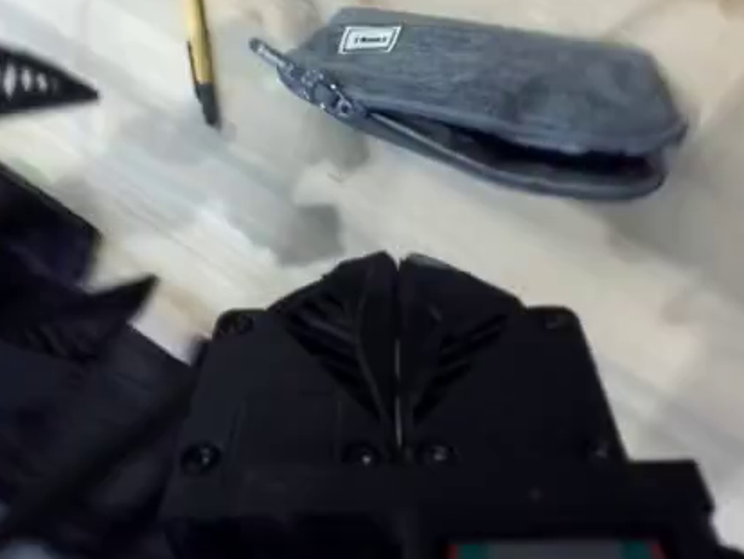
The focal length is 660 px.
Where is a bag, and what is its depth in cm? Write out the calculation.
Location: (541, 110)
Endpoints: (279, 72), (684, 134)
Apparent size = √((684 - 279)² + (134 - 72)²) = 410 px
Real size ≈ 22.6 cm
Depth = focal length × real size / apparent size = 660 × 22.6 / 410 = 36.4 cm
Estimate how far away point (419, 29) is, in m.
0.387
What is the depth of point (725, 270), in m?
0.402
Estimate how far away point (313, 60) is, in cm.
38.8
